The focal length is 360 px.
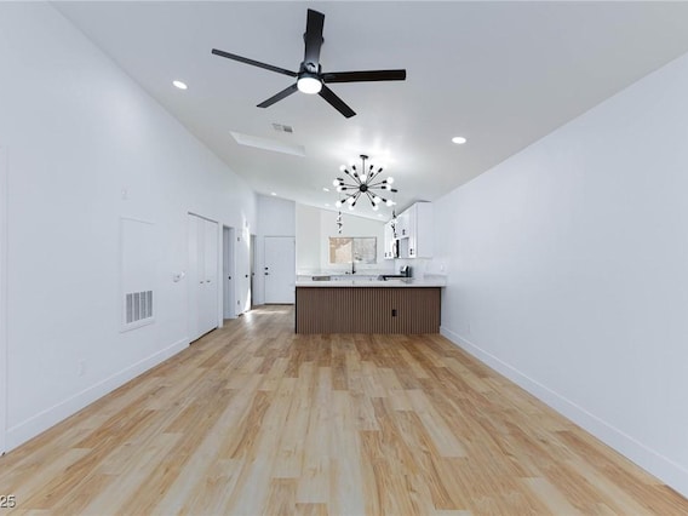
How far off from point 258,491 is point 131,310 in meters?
2.58

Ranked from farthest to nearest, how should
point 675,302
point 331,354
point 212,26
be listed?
1. point 331,354
2. point 212,26
3. point 675,302

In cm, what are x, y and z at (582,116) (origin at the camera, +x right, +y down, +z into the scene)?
(187, -111, 291)

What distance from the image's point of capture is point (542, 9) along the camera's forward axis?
6.36 feet

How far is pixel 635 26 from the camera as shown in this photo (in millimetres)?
1900

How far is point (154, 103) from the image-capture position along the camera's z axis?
4225 mm

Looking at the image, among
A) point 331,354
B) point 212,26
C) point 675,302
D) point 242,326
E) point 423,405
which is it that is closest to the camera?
point 675,302

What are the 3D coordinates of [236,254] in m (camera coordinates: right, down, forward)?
(-2.34, -0.07, 7.87)

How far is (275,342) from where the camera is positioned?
5.63 metres

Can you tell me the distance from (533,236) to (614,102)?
1326 millimetres

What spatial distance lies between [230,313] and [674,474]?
23.6ft

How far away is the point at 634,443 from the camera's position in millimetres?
2344

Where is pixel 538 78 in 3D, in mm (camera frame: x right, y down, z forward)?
(1319, -1223, 2510)

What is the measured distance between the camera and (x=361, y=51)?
2.66 metres

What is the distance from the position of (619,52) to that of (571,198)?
1178mm

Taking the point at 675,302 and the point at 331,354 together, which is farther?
the point at 331,354

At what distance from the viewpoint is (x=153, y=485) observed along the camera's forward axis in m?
2.00

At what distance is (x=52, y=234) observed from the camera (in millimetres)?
2681

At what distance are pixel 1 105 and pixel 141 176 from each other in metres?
1.68

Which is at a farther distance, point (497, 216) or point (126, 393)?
point (497, 216)

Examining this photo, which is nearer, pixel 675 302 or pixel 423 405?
pixel 675 302

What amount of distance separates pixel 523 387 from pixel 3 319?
430 cm

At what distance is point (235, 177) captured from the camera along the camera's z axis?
770 cm
